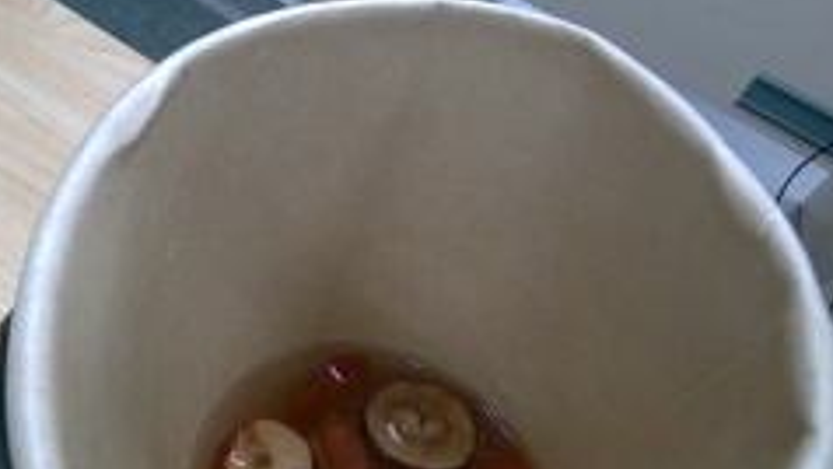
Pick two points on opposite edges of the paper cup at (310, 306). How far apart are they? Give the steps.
Physical size ~ 7.4 cm
Edge pixels: (15, 306), (824, 306)
Apparent size = 824 - 15 = 809 px
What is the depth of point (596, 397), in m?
0.104
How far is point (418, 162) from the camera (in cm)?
11.5
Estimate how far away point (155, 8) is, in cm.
156.9
